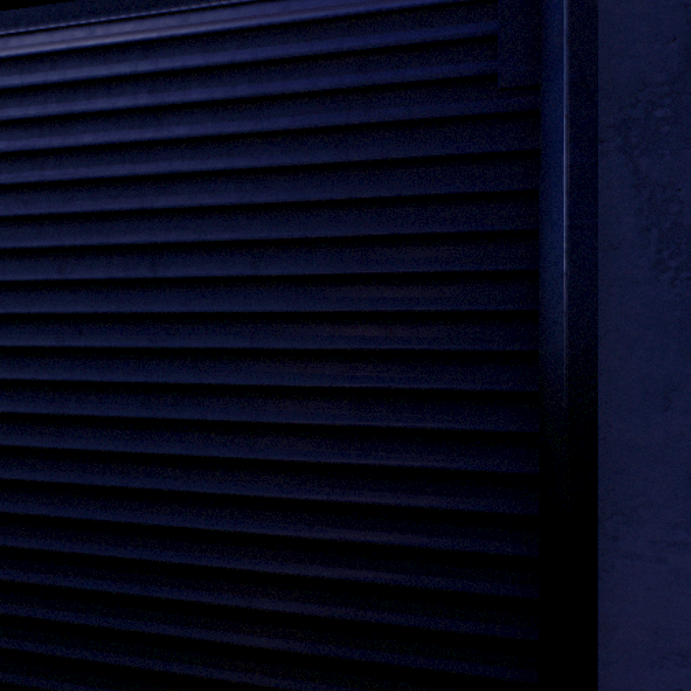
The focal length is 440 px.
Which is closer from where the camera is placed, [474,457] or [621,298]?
[621,298]

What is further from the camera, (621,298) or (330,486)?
(330,486)

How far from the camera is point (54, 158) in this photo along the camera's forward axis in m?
1.90

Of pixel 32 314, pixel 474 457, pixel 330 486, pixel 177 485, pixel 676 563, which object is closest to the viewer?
pixel 676 563

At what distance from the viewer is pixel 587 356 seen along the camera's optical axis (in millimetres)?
1074

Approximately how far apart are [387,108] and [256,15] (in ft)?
2.17

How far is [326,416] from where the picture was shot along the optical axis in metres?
1.59

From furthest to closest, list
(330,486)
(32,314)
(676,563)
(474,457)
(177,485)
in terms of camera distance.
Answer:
(32,314), (177,485), (330,486), (474,457), (676,563)

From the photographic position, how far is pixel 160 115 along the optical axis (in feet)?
5.87

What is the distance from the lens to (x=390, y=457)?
1.52 metres

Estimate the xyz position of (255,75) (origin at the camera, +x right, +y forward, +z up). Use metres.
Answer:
(-0.33, 1.70, 1.02)

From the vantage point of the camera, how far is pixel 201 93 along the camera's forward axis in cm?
175

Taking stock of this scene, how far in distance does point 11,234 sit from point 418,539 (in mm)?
2041

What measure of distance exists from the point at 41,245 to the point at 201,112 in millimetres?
861

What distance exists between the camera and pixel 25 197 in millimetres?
1932

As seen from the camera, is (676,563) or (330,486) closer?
(676,563)

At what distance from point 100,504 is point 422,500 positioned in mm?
1264

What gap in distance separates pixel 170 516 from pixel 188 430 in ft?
1.10

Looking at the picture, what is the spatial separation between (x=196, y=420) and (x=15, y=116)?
4.95ft

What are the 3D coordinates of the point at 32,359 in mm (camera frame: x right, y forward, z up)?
(-1271, 1897, -58)

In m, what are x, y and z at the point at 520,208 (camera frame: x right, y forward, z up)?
(0.60, 1.44, 0.46)

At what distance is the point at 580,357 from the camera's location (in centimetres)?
108

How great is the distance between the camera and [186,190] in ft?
5.75
